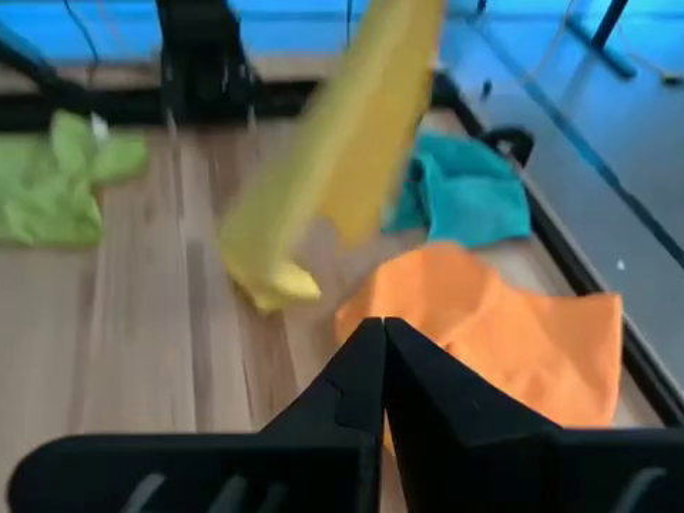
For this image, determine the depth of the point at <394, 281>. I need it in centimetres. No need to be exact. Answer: Approximately 48 cm.
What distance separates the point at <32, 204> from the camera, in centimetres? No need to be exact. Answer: The depth is 48 cm.
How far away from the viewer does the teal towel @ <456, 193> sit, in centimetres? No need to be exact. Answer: Depth: 54 cm.
